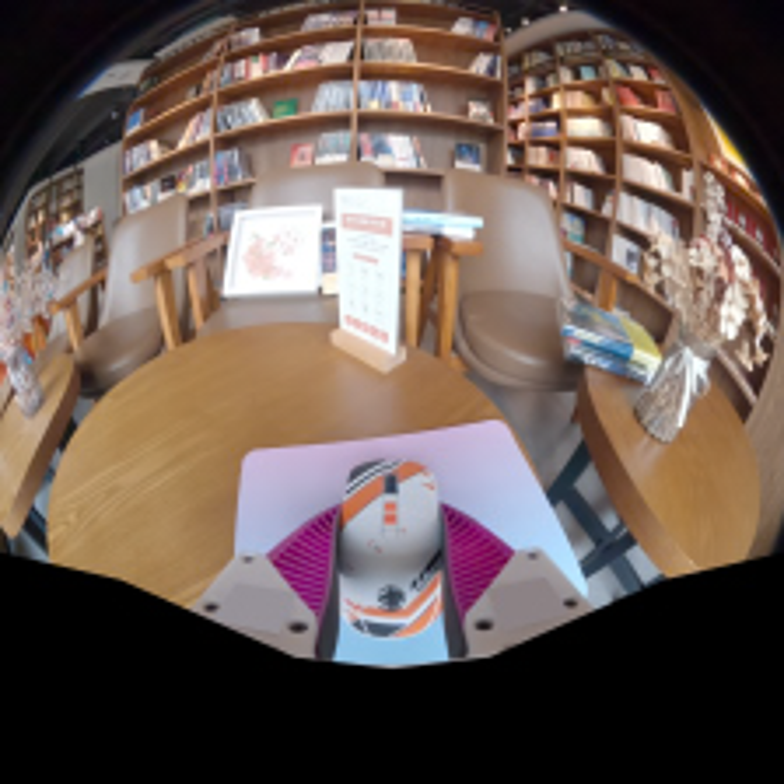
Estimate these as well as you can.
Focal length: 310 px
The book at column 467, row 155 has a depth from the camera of 137.0 centimetres.
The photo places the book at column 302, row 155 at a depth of 140.3 centimetres.
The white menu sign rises 20.0 centimetres from the table.
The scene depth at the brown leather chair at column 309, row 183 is 77.2 centimetres.
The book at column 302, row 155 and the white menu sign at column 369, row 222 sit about 176.7 centimetres from each other.
